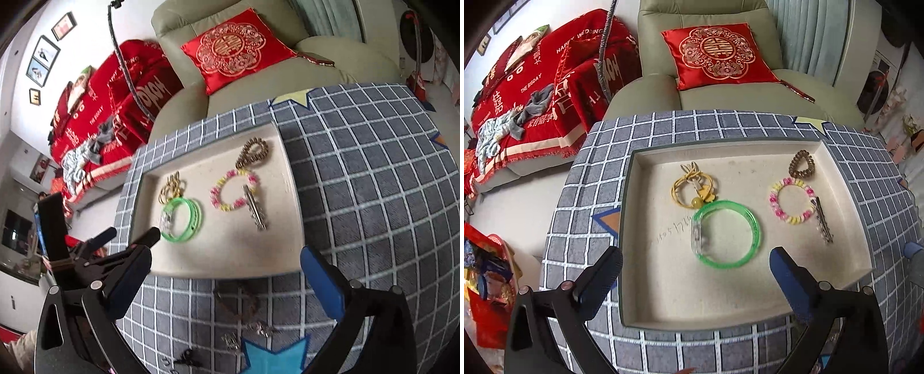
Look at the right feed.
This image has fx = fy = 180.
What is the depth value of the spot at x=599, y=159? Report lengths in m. The camera is separated from the spot at x=599, y=159 by 0.271 metres.
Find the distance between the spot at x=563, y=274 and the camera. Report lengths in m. The range from the camera to the spot at x=563, y=274 is 0.175 metres.
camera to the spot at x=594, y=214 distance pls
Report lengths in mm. The spot at x=594, y=214 is at a depth of 217 millimetres.
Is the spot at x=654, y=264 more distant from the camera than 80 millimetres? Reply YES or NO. YES
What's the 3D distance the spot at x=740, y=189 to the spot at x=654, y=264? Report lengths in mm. Going straight from the spot at x=740, y=189 to the spot at x=654, y=264 covers 137 millimetres.
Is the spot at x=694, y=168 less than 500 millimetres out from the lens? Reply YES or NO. YES
